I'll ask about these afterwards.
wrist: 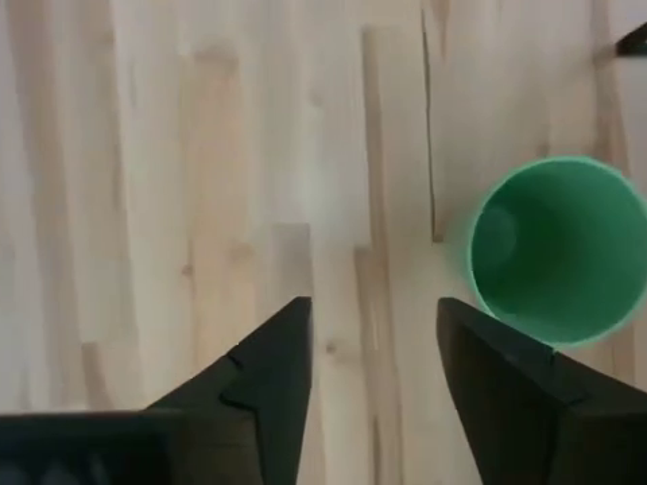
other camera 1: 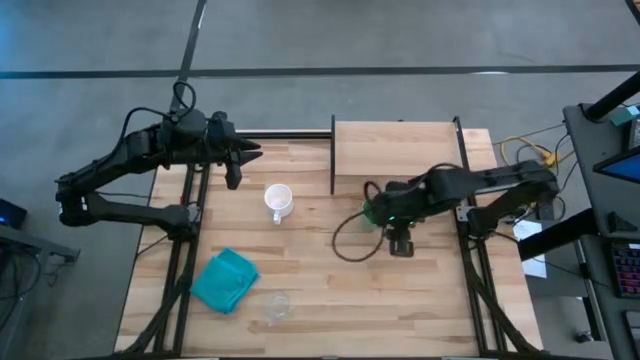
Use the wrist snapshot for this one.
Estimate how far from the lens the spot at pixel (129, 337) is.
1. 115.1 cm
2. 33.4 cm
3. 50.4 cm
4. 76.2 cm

2. 33.4 cm

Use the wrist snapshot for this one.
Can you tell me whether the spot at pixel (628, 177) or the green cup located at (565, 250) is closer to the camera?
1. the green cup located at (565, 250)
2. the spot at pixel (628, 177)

1. the green cup located at (565, 250)

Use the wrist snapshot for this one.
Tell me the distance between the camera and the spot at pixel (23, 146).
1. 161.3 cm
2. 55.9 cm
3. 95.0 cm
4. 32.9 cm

4. 32.9 cm

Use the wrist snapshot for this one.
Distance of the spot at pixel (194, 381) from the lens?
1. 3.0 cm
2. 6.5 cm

2. 6.5 cm

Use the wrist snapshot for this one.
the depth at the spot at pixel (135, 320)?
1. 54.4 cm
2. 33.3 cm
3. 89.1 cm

2. 33.3 cm

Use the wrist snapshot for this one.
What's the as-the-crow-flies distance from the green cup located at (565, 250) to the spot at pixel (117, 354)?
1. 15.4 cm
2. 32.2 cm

2. 32.2 cm

